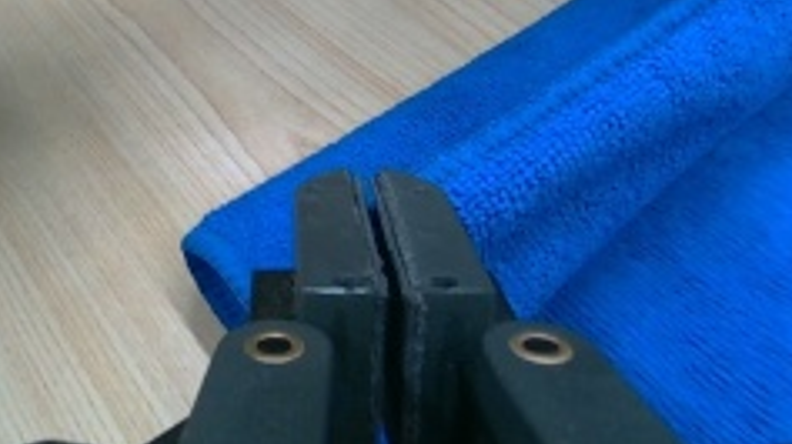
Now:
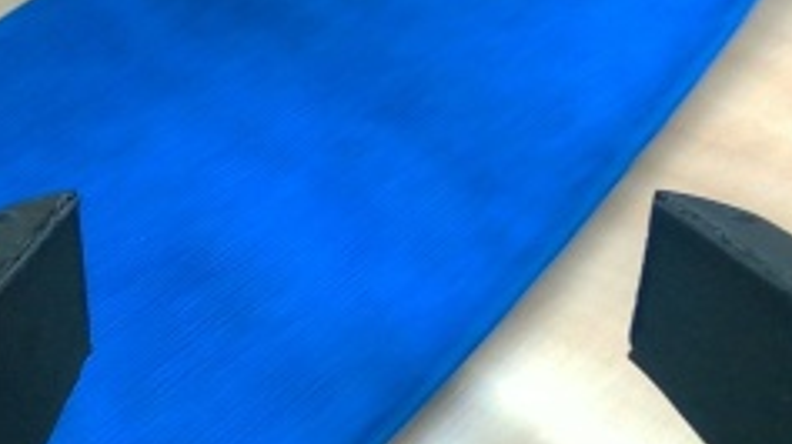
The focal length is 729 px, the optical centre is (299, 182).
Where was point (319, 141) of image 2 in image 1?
out of view
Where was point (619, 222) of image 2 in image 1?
out of view
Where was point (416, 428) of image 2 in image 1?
out of view
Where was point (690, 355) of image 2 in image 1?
on the gripper
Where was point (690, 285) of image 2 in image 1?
on the gripper
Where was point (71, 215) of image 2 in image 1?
on the gripper
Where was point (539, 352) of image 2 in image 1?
out of view
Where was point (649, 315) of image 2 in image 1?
on the gripper
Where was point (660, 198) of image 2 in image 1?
on the gripper
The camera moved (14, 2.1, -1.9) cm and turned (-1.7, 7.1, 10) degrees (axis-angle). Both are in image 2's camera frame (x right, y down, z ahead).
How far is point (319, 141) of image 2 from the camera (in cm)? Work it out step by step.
In image 1: out of view, so can't triangulate
Depth ≈ 17.6 cm
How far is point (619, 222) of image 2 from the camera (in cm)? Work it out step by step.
In image 1: out of view, so can't triangulate
Depth ≈ 16.1 cm
